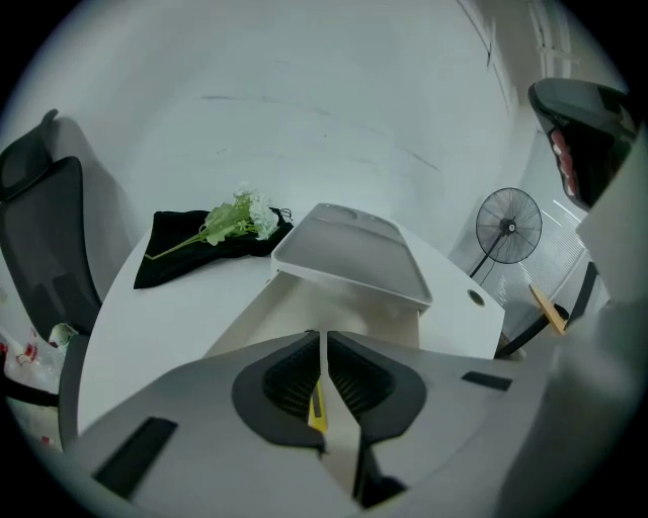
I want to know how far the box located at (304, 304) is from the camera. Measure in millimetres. 206 mm
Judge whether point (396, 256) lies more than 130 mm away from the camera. yes
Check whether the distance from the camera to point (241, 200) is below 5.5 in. no
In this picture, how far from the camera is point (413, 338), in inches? 5.8 in
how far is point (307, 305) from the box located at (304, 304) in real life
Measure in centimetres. 0.4 cm
